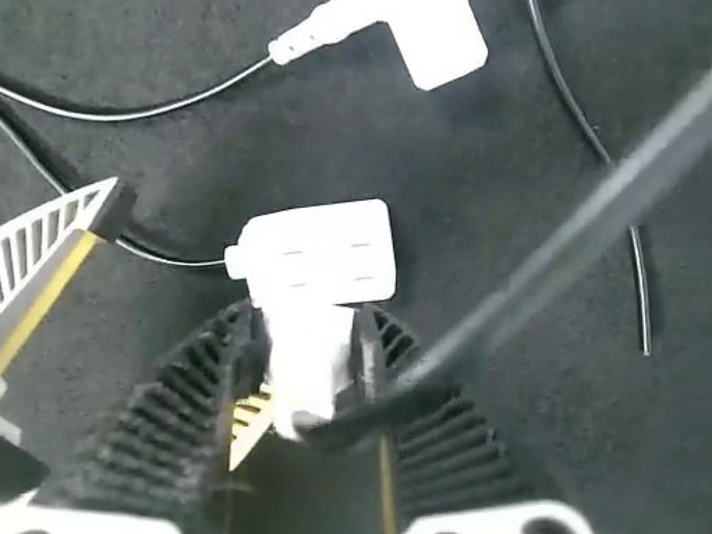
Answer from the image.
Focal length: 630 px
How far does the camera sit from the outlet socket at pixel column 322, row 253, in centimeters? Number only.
20.5
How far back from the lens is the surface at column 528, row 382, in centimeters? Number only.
23.8
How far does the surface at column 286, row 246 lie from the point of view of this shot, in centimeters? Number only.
20.6
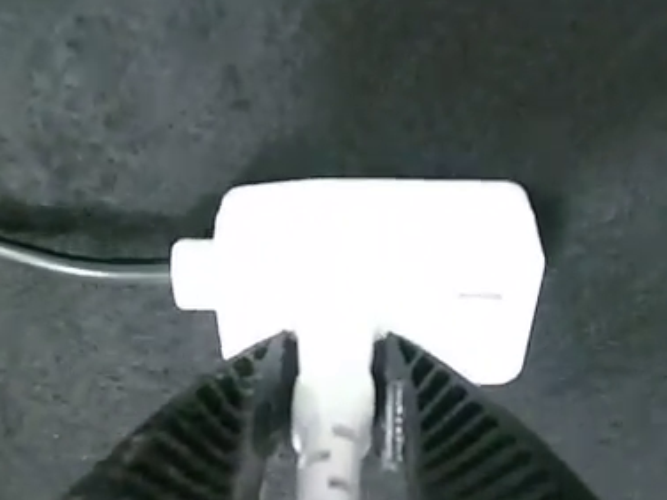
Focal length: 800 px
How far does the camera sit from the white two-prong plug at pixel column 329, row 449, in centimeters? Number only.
11.9
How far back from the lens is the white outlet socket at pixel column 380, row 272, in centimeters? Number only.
12.7
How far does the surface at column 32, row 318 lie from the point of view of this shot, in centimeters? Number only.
14.8
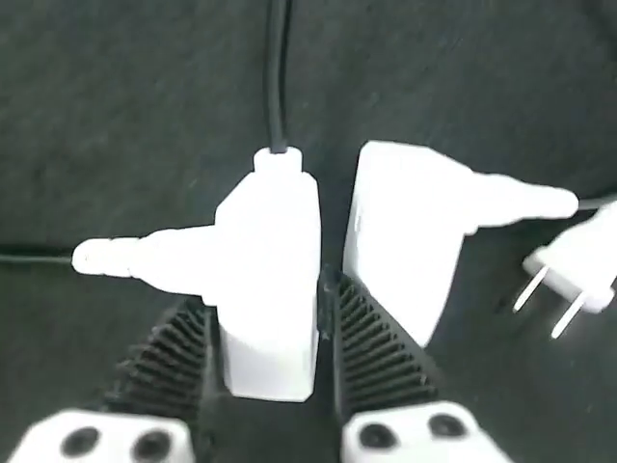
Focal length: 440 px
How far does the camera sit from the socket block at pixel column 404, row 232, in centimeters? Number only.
11.3
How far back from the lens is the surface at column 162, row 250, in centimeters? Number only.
10.5
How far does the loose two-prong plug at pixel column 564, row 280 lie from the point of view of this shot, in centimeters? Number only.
13.8
